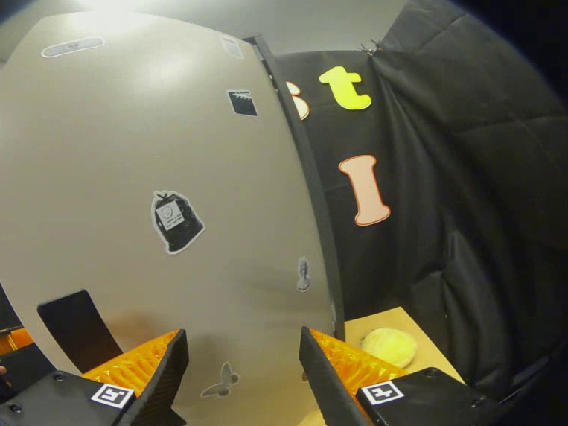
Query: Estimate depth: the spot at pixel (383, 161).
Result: The camera is 95.9 cm from the spot at pixel (383, 161).
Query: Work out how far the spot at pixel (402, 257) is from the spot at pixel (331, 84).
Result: Approximately 92.9 cm.
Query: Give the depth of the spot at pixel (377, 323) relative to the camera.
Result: The depth is 74.3 cm.
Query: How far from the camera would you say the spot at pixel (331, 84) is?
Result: That's 92.5 cm.
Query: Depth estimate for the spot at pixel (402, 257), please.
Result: Close to 97.1 cm.
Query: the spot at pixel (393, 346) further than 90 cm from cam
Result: Nope.
